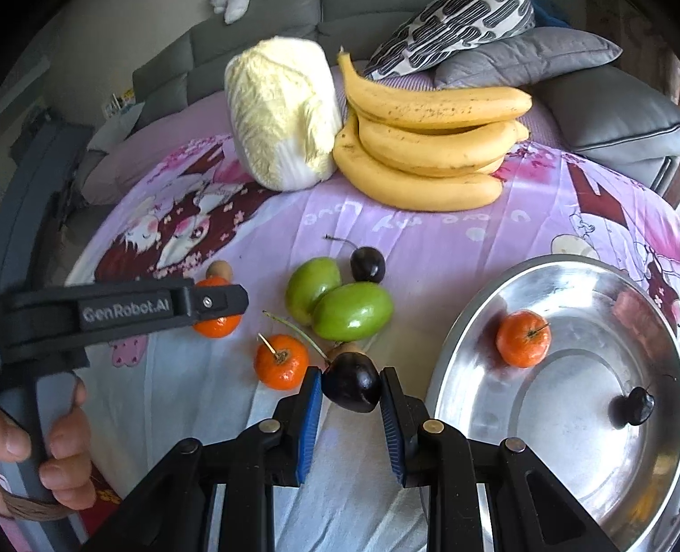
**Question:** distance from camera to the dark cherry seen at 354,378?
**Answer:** 10.4 centimetres, roughly.

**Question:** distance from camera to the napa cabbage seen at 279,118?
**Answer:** 20.0 centimetres, roughly.

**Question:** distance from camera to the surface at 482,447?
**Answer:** 6.5 centimetres, roughly.

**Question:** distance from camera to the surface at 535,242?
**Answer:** 19.2 centimetres, roughly.

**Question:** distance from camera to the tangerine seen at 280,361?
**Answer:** 15.9 centimetres, roughly.

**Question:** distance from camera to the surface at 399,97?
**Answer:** 19.6 centimetres, roughly.

